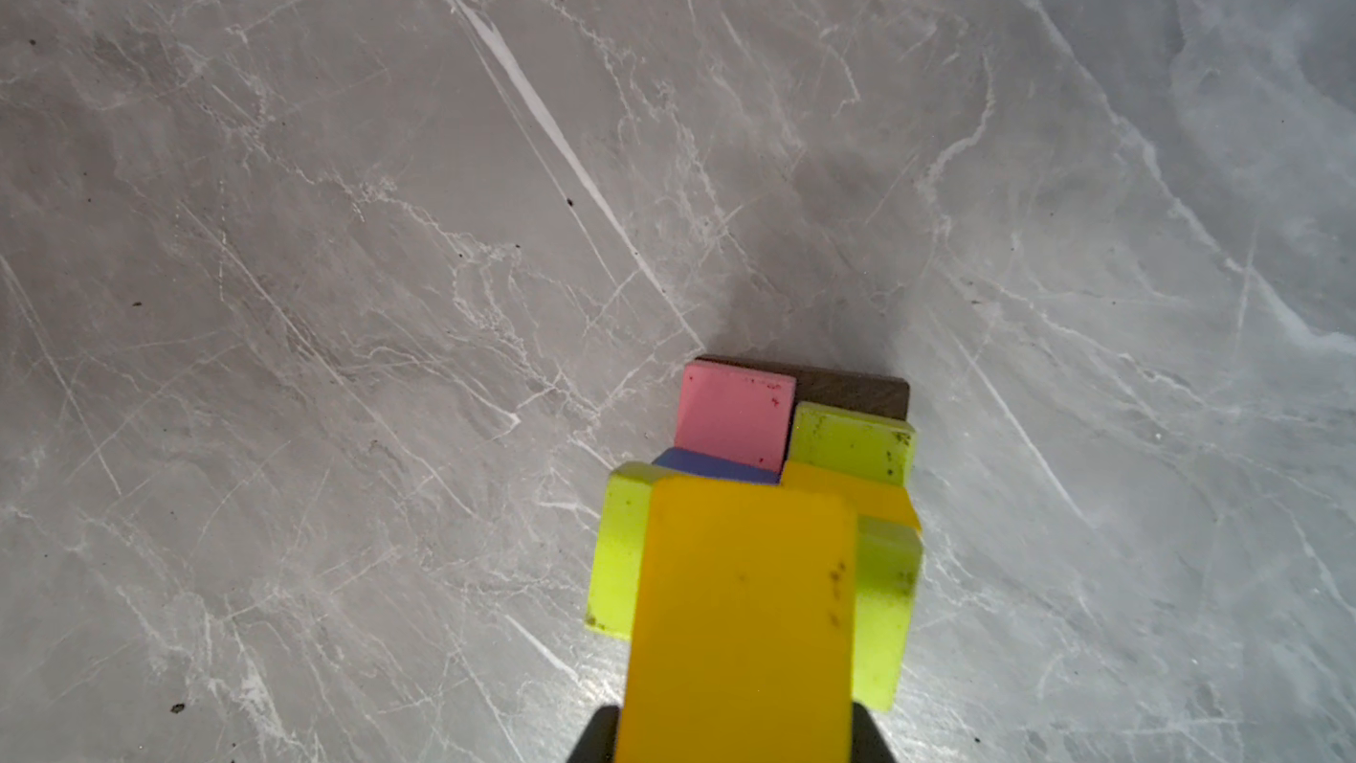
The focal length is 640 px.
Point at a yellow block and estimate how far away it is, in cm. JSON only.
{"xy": [734, 730], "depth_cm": 7.8}
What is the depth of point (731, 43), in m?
0.201
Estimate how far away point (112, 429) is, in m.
0.250
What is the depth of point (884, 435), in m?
0.159
